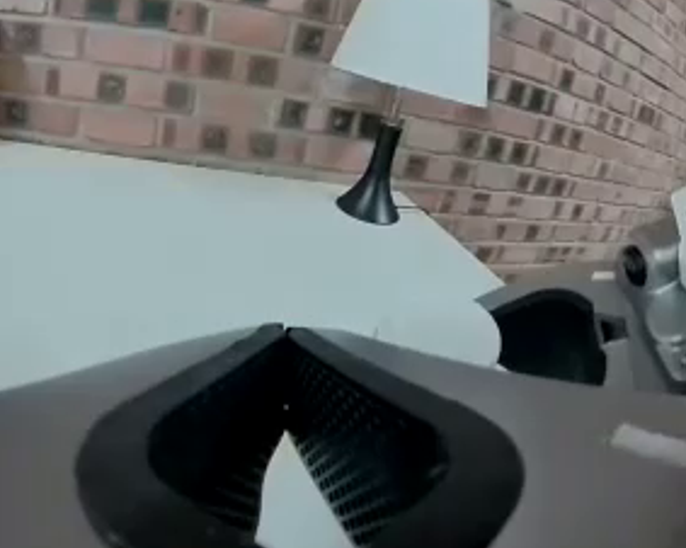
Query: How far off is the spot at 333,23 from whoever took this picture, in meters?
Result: 0.475
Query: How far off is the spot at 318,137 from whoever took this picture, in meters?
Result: 0.580
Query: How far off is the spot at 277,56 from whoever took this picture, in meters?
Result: 0.480
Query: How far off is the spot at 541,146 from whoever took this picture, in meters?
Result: 0.770
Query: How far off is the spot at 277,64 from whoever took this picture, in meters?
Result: 0.486
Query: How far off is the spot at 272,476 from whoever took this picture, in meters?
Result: 0.213
